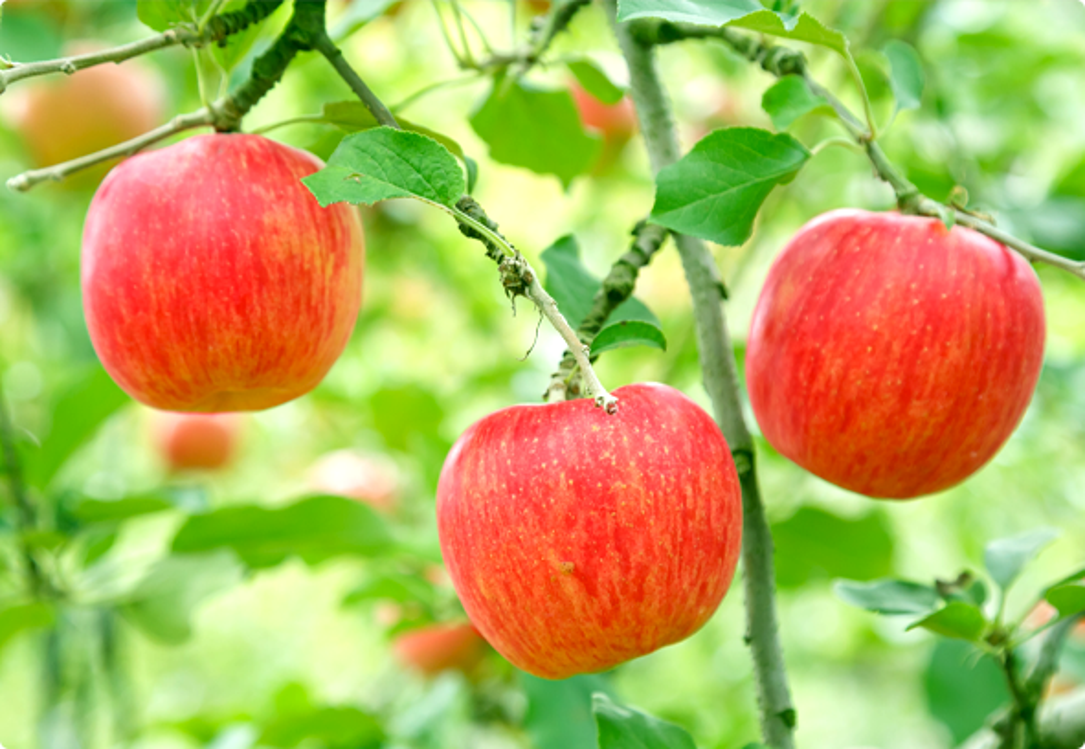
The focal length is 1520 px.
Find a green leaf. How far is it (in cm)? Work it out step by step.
Position in the image: (287, 531)
Edges: (173, 538), (386, 527)
Apparent size = sqrt((386 - 173)**2 + (538 - 527)**2) = 213 px
Real size ~ 9.4 cm
Distance = focal length * real size / apparent size = 1520 * 9.4 / 213 = 67.1 cm
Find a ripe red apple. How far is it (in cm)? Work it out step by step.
Position in the image: (588, 527)
Edges: (452, 575), (735, 480)
Apparent size = sqrt((735 - 452)**2 + (575 - 480)**2) = 299 px
Real size ~ 8.1 cm
Distance = focal length * real size / apparent size = 1520 * 8.1 / 299 = 41.2 cm
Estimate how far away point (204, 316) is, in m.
0.441
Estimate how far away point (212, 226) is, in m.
0.438
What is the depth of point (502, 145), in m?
0.599
